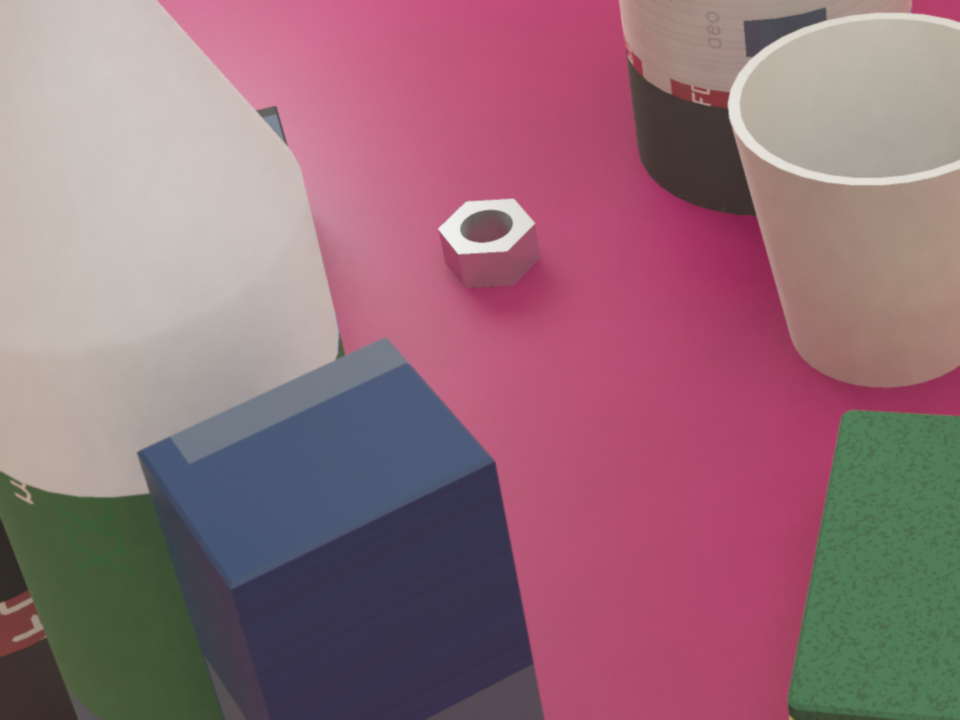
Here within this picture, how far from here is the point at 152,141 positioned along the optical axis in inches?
16.24

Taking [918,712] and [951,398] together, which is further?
[951,398]

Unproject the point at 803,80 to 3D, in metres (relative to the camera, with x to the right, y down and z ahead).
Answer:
(0.090, -0.078, 0.657)

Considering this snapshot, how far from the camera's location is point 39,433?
17.10 inches

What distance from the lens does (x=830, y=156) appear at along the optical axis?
26.46 inches

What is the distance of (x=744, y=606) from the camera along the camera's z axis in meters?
0.601

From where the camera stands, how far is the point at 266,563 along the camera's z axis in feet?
1.212

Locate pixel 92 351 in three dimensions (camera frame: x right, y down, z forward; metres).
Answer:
(-0.069, -0.002, 0.418)

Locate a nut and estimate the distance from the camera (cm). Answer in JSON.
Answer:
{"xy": [489, 243], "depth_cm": 70.8}

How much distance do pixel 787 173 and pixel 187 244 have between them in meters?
0.231

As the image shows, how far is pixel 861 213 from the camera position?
604 millimetres

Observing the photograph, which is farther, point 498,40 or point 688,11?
point 498,40

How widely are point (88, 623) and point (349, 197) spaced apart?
310 millimetres

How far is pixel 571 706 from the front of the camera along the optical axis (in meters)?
0.584

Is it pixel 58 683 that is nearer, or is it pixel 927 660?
pixel 927 660

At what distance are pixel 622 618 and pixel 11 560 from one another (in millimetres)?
156

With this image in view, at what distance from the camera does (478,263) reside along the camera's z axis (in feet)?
2.323

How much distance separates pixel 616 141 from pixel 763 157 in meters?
0.154
